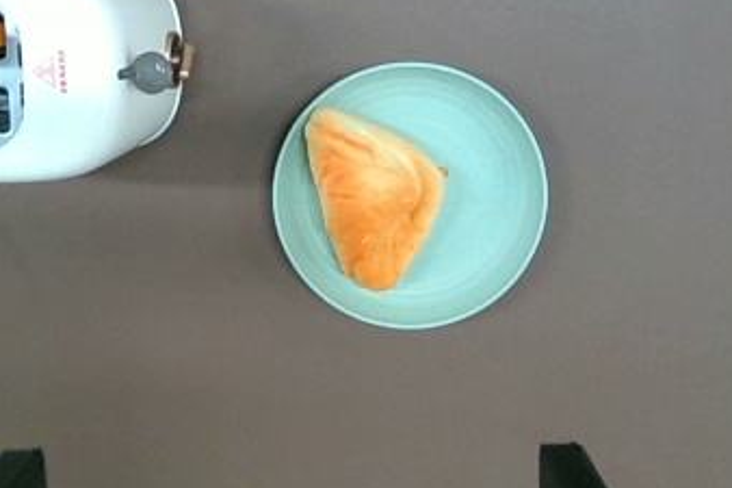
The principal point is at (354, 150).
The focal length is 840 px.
Input: position of the toaster wrt camera, x right, y down, z forward, units inches?
Output: [-6.1, -1.8, 18.3]
